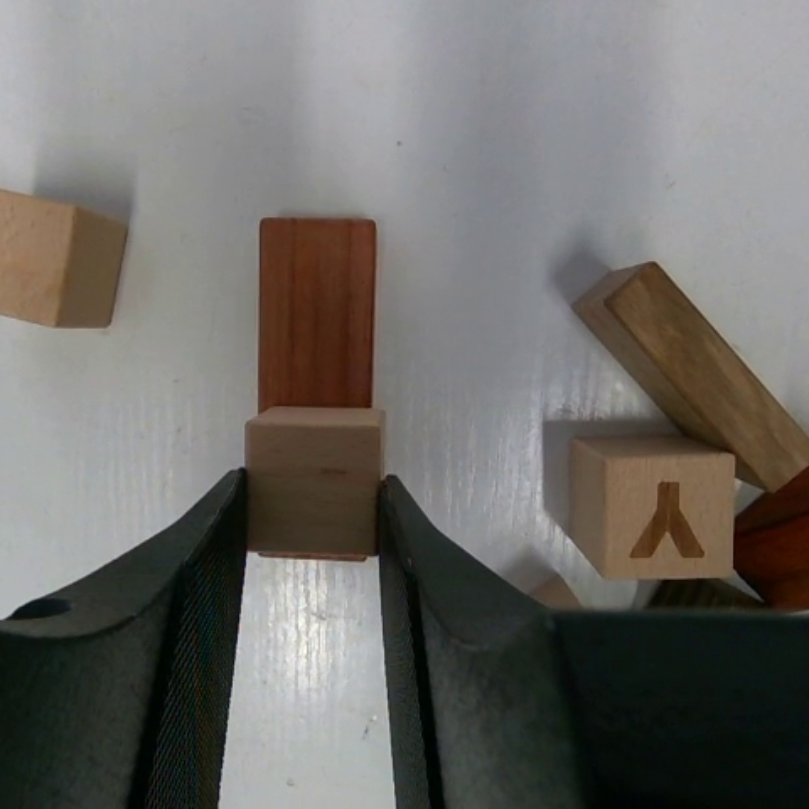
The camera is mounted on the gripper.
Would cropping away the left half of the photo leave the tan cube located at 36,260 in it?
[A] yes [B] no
[B]
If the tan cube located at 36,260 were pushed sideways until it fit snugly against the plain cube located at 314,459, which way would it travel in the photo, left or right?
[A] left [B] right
[B]
